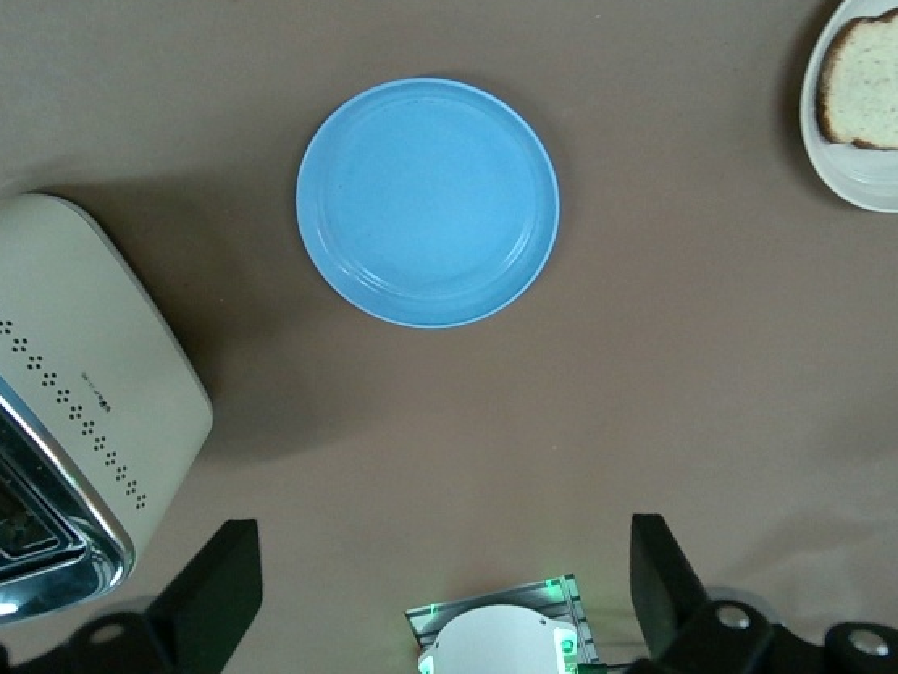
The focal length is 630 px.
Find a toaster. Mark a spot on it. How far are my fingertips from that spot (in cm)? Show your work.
Where the fingertips would meet: pixel (450, 529), depth ≈ 16.4 cm
Toaster: pixel (88, 400), depth ≈ 40.5 cm
Forward = object depth − fingertip depth = 40.5 − 16.4 = 24.1 cm
Right of the fingertips ≈ -25.2 cm
Down from the fingertips ≈ 0.8 cm
Distance = √(forward² + right² + down²) = √(24.1² + (-25.2)² + 0.8²) = 34.9 cm
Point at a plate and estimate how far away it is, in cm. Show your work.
Position in the image: (428, 196)
Edge pixels: (297, 202), (558, 202)
Apparent span = 558 − 297 = 261 px
True span ≈ 19.8 cm
Distance from the camera = focal length × true span / apparent span = 630 × 19.8 / 261 = 47.8 cm
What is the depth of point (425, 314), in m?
0.52
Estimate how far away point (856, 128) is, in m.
0.47
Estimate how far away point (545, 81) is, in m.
0.46
